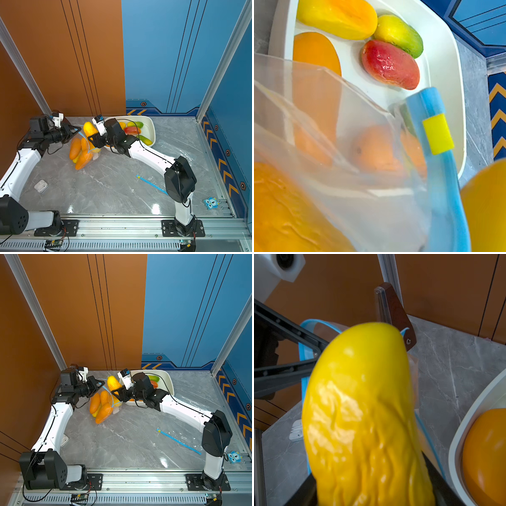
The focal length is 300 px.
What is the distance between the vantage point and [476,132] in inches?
30.33

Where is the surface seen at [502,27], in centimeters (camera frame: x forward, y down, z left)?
(74.4, -24.9, -32.6)

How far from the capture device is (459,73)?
1.845ft

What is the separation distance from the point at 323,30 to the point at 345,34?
0.100ft

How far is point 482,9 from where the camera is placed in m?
0.672

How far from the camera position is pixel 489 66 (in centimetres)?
93.4

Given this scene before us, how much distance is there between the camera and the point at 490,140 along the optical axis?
2.740 feet

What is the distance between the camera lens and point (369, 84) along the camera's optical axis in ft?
1.592

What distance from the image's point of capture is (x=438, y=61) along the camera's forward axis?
0.588 m

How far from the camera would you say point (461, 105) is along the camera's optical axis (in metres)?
0.557

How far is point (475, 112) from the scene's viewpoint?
779 mm

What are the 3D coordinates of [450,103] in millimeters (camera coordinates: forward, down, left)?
(571, -42, -137)

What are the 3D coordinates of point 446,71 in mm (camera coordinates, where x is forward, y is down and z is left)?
(578, -102, -133)
